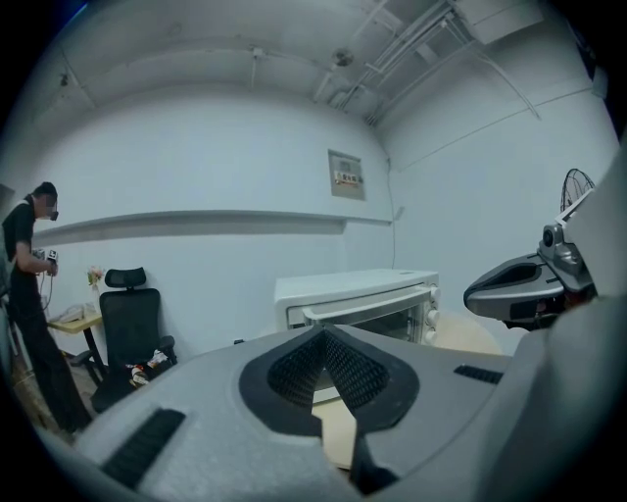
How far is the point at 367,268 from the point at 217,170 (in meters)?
1.692

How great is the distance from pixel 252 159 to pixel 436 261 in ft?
6.472

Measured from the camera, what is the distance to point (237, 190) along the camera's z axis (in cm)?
103.9

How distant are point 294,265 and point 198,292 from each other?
852mm

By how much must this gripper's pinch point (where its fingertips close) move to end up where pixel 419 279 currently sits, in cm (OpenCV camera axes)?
(24.3, 1.9, 21.2)

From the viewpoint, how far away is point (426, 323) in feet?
1.059

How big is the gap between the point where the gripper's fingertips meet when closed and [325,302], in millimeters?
150

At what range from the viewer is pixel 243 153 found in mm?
1060

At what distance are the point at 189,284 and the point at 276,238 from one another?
83.1cm

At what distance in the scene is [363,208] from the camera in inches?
60.34

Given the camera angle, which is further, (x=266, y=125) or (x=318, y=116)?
(x=318, y=116)

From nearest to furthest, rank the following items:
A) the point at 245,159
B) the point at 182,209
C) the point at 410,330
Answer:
the point at 410,330 → the point at 182,209 → the point at 245,159

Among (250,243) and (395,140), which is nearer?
(250,243)

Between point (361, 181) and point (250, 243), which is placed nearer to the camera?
point (250, 243)

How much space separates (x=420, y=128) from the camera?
1.225 m

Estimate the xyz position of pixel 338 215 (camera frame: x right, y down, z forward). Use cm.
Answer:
(19.6, -34.0, 139.3)

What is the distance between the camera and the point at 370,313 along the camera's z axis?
225mm

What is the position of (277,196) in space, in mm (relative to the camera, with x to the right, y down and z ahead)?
(-335, -449, 1168)

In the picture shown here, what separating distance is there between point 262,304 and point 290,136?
63.21 inches

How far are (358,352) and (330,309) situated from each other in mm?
189

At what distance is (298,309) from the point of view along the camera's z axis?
239mm

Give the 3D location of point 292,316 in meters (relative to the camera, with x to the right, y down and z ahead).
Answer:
(-0.043, 0.111, 0.235)

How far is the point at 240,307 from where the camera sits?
3.654 ft

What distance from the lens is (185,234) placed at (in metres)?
0.954

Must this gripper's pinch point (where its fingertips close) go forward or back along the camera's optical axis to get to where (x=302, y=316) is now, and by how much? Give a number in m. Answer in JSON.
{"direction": "forward", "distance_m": 0.129}

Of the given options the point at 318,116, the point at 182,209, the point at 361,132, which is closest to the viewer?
the point at 182,209

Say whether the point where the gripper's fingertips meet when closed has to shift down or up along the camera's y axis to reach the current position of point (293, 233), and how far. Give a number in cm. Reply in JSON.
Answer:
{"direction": "up", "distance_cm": 20.6}
